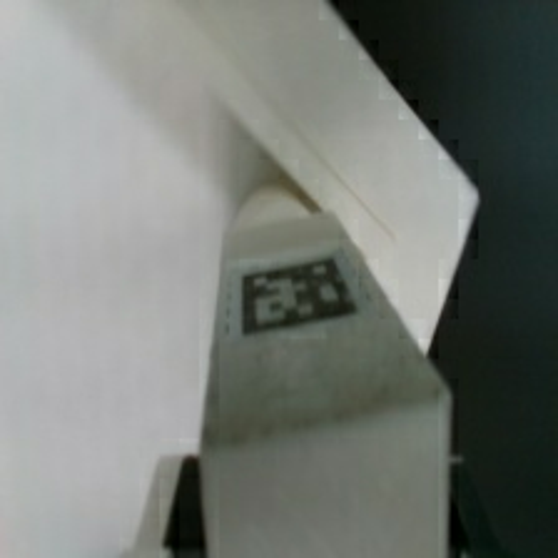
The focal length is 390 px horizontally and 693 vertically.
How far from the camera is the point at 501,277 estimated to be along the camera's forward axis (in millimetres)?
157

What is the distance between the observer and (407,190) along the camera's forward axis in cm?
11.7

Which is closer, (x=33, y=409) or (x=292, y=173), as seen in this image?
(x=292, y=173)

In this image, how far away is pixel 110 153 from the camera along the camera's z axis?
5.11 inches

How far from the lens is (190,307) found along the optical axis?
0.140 meters

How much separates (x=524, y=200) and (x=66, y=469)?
0.181 meters

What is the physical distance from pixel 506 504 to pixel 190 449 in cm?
13.5

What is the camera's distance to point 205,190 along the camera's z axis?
5.33 inches

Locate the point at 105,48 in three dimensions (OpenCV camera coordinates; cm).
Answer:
(-5.6, -4.0, 12.5)

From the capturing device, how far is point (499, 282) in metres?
0.157

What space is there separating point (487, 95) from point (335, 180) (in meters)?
0.072

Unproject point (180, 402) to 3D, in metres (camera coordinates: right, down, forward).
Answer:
(-0.037, 0.026, 0.144)

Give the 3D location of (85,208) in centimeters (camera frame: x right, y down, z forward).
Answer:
(-6.5, -1.2, 13.1)

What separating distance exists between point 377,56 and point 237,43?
0.057 m

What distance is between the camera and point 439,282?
123 mm

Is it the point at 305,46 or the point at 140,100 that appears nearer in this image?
the point at 305,46

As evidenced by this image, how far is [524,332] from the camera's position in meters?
0.161

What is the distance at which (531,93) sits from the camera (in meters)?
0.149

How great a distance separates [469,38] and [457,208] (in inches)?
1.79

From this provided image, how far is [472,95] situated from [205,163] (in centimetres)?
9.8

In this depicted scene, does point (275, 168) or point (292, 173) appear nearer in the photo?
point (292, 173)
